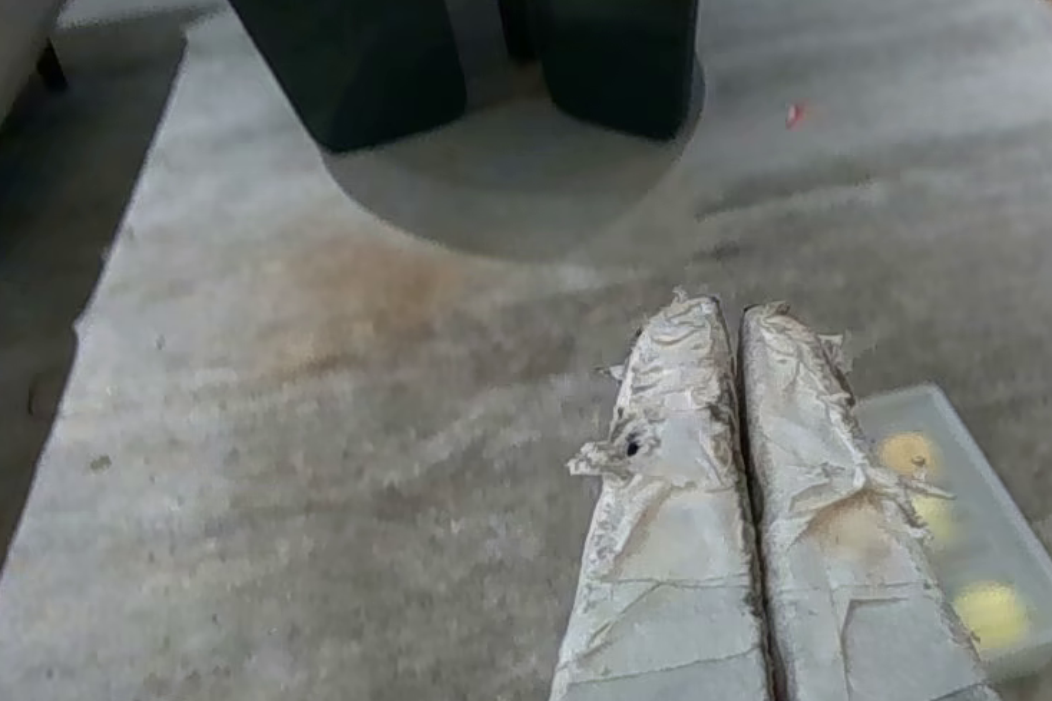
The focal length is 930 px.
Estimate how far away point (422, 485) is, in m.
0.950
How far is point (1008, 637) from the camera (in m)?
0.719
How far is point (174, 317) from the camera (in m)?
1.182
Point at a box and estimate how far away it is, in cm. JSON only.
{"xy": [1044, 641], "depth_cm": 69.3}
